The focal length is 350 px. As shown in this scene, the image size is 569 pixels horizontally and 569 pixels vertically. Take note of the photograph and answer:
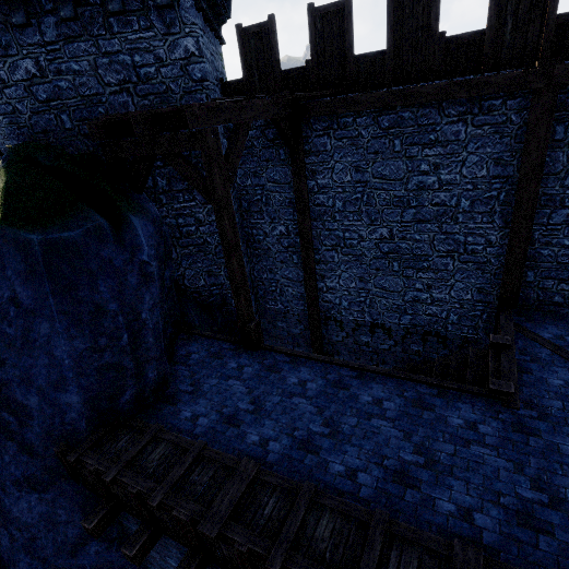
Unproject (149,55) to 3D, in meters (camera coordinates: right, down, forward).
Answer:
(-2.99, -5.07, 7.91)

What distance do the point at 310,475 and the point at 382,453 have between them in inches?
45.2

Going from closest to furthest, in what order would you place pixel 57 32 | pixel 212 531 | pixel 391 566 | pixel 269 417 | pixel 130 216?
1. pixel 391 566
2. pixel 212 531
3. pixel 269 417
4. pixel 130 216
5. pixel 57 32

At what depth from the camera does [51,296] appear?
621 cm

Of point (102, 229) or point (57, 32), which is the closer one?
point (102, 229)

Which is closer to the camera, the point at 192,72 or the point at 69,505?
the point at 69,505

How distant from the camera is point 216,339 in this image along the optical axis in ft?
28.6

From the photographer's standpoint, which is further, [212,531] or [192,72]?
[192,72]

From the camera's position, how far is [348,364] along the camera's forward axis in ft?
23.3

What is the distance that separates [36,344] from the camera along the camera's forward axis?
20.7ft

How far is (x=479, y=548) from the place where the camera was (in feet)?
12.7

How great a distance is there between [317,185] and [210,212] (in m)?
2.94

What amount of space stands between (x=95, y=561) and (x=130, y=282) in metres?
5.41

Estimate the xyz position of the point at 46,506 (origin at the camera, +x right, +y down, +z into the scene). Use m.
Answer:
(-4.49, 4.19, 6.63)

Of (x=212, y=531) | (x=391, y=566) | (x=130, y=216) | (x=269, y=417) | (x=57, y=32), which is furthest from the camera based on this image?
(x=57, y=32)

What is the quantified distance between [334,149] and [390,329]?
17.2 ft

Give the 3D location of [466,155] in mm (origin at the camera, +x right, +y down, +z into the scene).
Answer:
(3894, -2744, 7415)

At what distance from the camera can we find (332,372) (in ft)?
23.1

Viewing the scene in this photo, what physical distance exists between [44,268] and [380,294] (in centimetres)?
780

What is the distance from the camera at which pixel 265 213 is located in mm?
10437

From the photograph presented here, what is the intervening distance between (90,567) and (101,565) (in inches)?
8.4

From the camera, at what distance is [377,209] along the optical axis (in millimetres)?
8815

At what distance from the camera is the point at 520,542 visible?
3955mm
